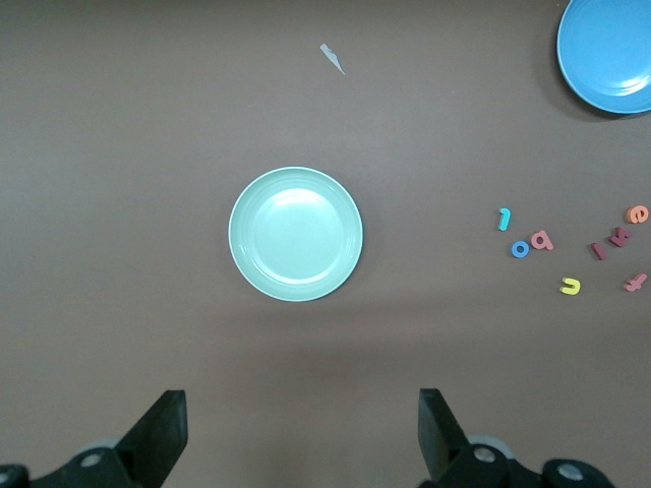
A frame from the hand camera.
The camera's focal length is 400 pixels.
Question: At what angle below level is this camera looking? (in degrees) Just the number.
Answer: 84

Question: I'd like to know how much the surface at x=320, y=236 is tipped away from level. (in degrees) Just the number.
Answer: 2

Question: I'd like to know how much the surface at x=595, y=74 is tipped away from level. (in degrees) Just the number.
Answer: 3

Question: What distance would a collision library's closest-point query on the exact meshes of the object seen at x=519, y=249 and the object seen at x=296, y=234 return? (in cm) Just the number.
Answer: 22

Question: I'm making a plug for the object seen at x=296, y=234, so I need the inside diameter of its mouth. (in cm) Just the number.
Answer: 19

